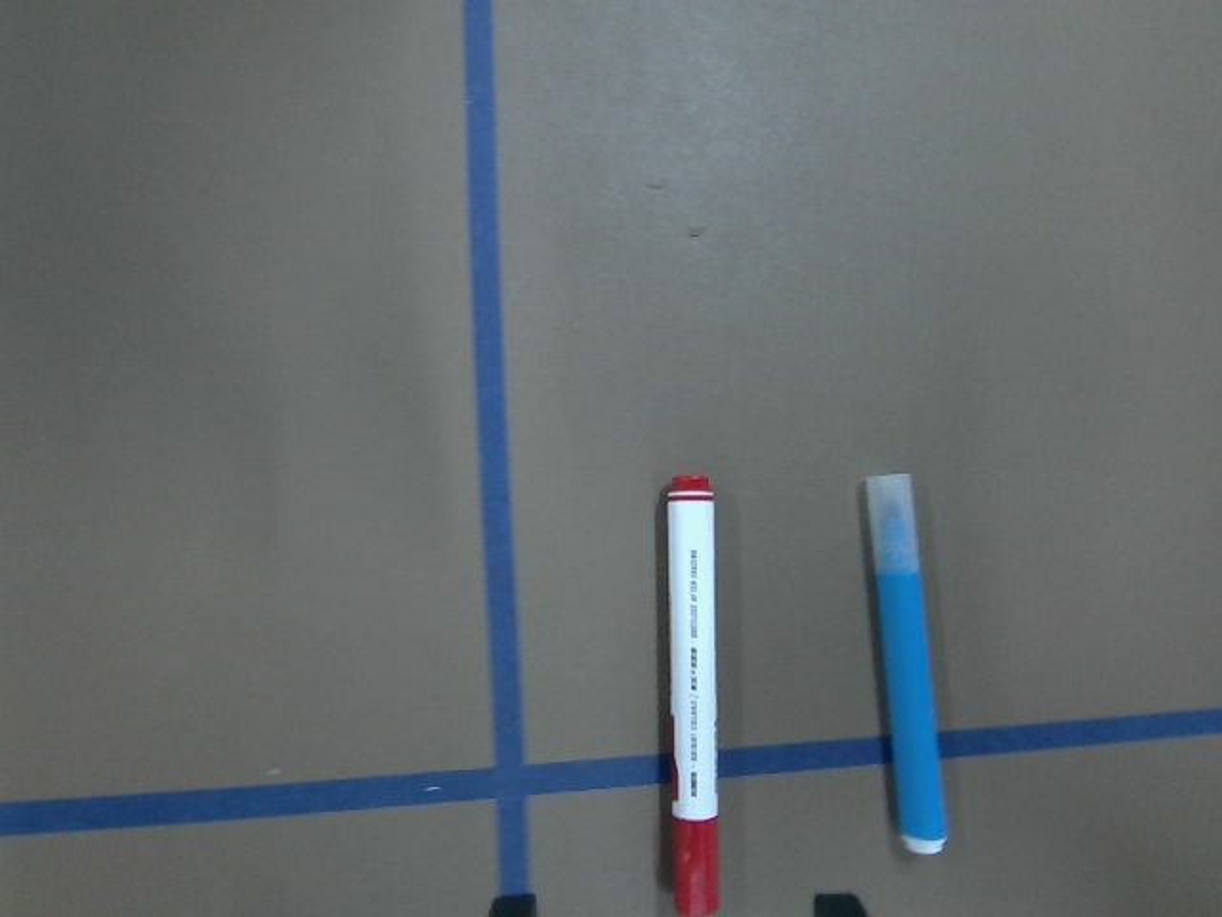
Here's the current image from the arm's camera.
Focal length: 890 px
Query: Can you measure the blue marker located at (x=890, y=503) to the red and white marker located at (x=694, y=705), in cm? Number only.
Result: 10.1
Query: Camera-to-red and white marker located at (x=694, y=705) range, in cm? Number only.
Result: 29.7
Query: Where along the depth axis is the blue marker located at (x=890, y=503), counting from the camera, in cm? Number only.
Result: 31.7
